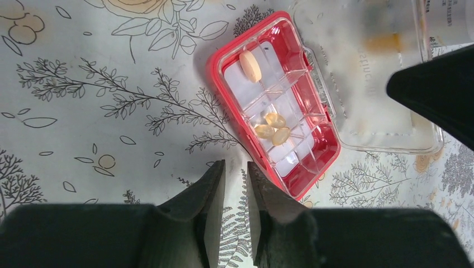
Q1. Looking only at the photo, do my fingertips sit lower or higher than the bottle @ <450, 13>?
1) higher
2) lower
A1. 2) lower

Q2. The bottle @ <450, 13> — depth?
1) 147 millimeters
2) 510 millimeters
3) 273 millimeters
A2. 1) 147 millimeters

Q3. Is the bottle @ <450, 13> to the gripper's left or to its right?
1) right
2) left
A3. 1) right

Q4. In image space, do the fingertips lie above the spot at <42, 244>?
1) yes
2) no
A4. 1) yes

